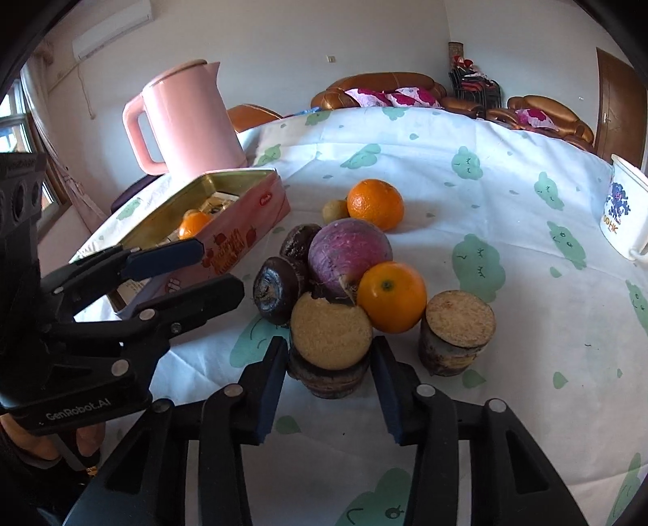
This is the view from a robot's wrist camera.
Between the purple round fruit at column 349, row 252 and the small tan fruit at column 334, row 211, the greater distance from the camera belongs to the small tan fruit.
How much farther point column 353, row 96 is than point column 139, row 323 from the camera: 188.0 cm.
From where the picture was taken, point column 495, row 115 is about 206.3 cm away.
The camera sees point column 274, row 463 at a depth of 9.7 cm.
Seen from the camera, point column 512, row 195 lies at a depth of 21.5 cm.
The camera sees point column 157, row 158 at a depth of 172.4 cm.
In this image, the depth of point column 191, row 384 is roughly 13.4 cm.
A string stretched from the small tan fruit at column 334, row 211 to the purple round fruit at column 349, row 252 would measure 8.7 cm.
